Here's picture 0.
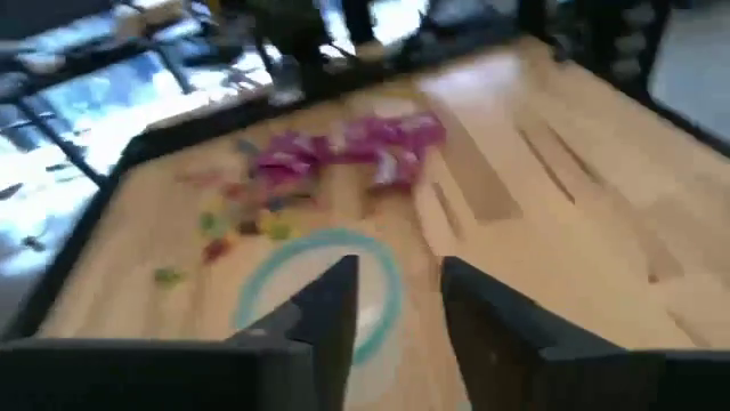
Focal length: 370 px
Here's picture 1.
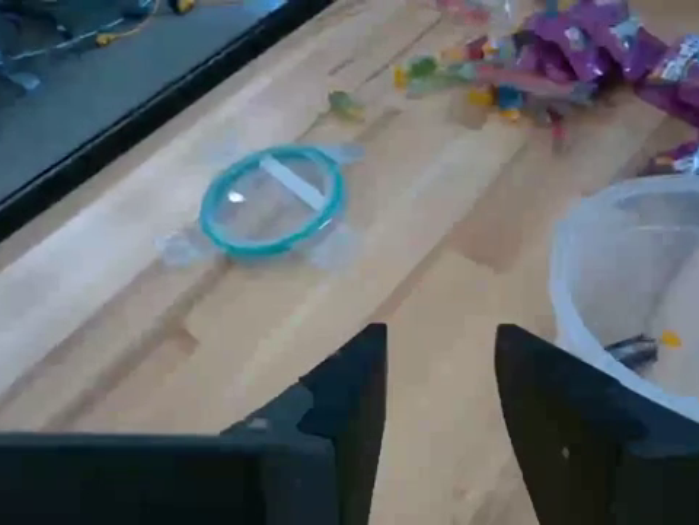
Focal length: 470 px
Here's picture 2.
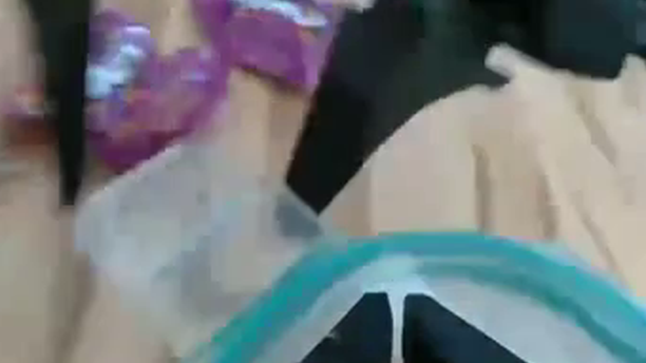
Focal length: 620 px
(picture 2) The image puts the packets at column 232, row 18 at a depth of 288 millimeters.
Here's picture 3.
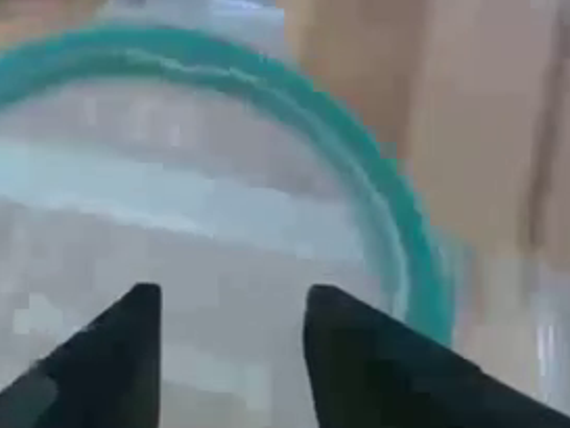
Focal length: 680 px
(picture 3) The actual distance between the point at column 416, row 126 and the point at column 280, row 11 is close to 71 millimeters.
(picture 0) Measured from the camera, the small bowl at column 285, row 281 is 339 millimeters away.
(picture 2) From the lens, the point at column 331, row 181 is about 194 millimeters away.
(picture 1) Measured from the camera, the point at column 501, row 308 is 255 millimeters away.
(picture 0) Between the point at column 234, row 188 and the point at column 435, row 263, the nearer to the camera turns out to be the point at column 435, row 263.
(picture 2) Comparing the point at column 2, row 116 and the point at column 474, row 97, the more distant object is the point at column 474, row 97.
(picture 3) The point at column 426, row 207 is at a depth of 249 millimeters.
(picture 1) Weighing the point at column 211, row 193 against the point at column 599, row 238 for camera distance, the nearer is the point at column 599, row 238.
